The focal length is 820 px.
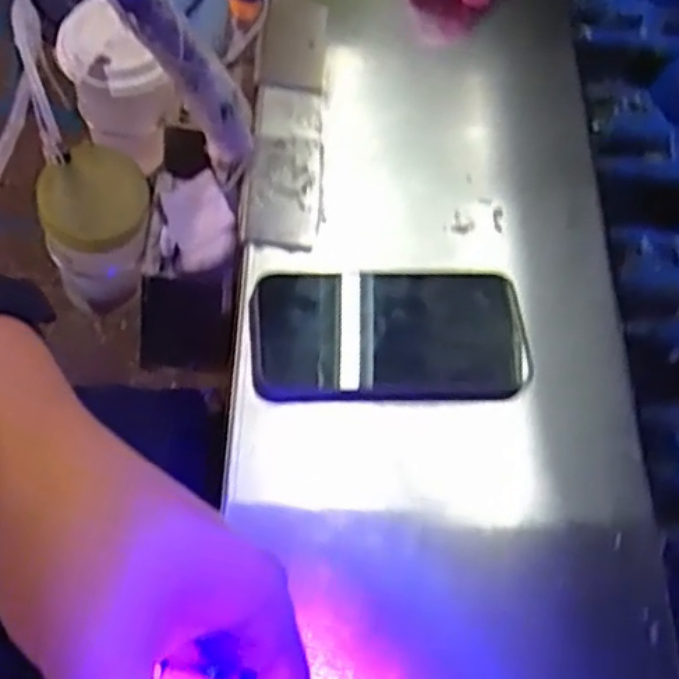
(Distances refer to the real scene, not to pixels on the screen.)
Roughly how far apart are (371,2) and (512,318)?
12.67 inches

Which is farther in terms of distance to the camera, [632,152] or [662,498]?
[632,152]

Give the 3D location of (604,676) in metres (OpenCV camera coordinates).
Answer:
(0.140, 0.179, 0.465)

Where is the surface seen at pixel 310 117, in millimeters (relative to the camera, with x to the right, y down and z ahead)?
(-21, -156, 570)

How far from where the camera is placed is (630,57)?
2.413 feet

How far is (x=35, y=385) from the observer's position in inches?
9.94

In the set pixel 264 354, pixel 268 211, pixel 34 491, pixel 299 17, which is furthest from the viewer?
pixel 299 17

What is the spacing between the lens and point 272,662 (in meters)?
0.25

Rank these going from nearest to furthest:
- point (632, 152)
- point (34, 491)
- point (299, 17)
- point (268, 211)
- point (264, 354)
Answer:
point (34, 491), point (264, 354), point (268, 211), point (299, 17), point (632, 152)

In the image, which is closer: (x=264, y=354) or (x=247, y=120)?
(x=264, y=354)

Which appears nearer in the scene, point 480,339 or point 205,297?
point 480,339

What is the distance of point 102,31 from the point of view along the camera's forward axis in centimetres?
56.4

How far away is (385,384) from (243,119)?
0.641 feet

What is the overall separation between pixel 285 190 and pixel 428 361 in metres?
0.15

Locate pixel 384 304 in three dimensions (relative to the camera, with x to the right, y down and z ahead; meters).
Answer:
(0.026, -0.022, 0.502)

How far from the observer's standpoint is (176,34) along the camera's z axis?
445 millimetres

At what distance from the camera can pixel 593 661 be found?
469 millimetres

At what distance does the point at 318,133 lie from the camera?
564 millimetres

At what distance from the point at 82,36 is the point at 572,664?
51.1cm

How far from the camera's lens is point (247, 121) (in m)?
0.53

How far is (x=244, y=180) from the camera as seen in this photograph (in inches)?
21.22

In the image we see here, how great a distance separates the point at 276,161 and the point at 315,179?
31 millimetres

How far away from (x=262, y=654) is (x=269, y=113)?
1.361ft
